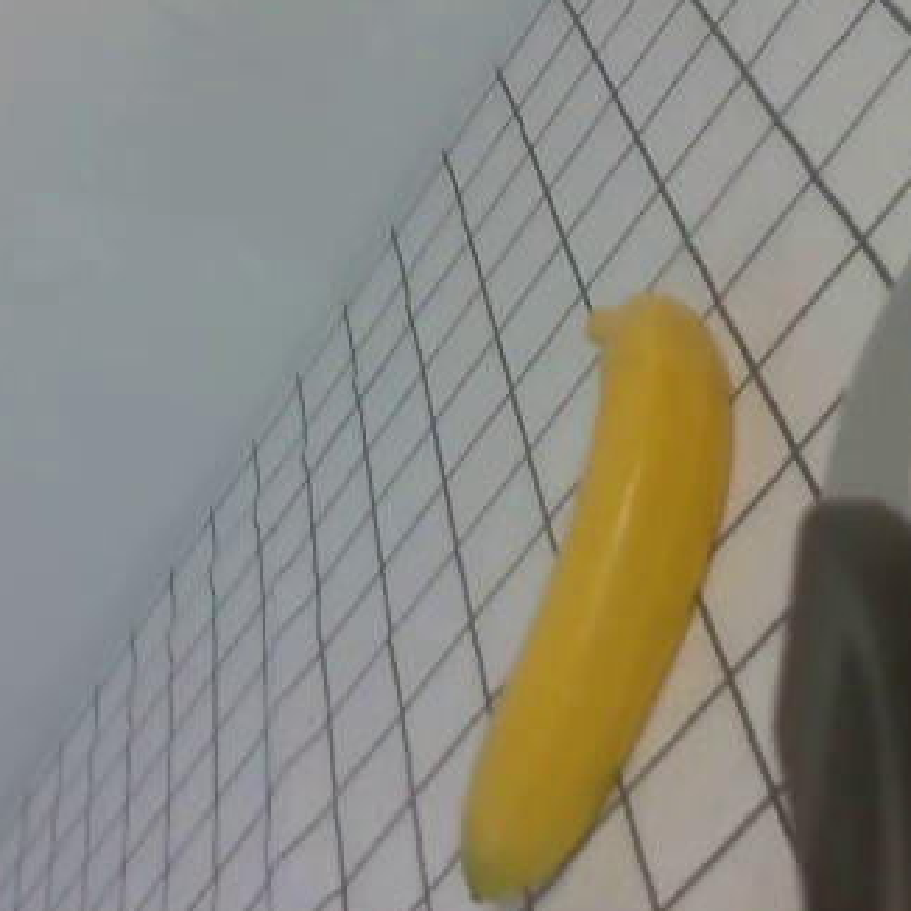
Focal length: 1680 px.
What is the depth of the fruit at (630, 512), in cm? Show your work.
Actual size ≈ 16.7 cm
Edge pixels: (533, 887), (684, 308)
Size in pixels = √((684 − 533)² + (887 − 308)²) = 598 px
Distance = focal length × actual size ÷ size in pixels = 1680 × 16.7 ÷ 598 = 46.9 cm
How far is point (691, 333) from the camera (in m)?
0.485
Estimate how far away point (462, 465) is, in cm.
62.7
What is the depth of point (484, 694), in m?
0.544
